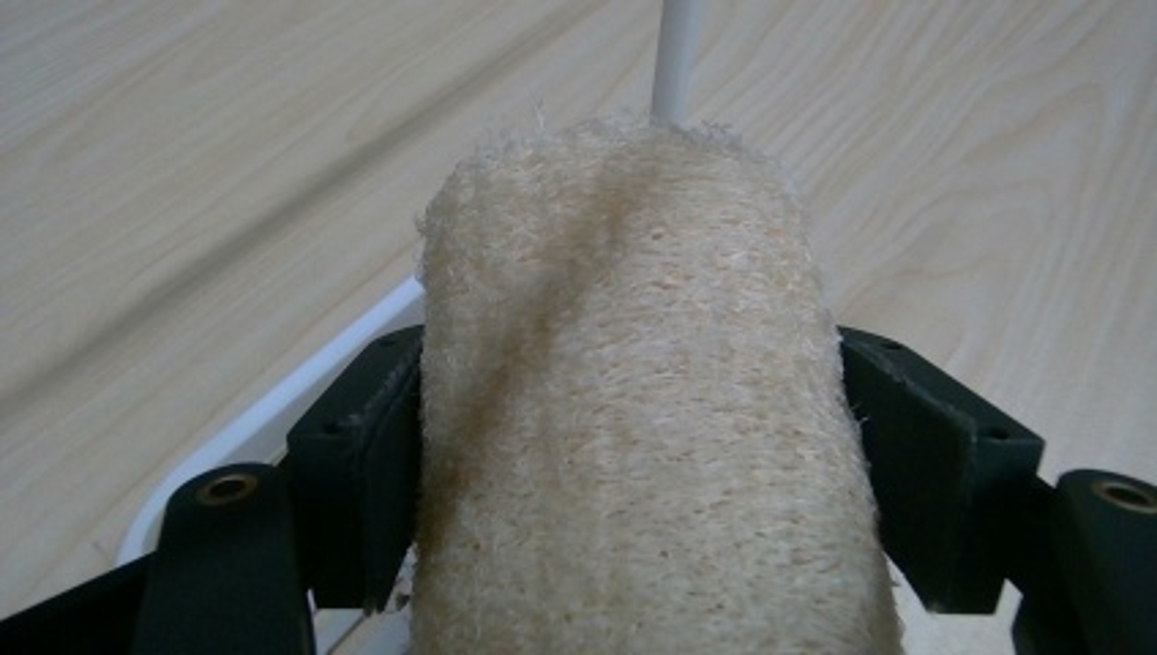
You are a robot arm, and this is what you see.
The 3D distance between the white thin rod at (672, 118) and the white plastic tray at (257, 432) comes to 0.122 meters.
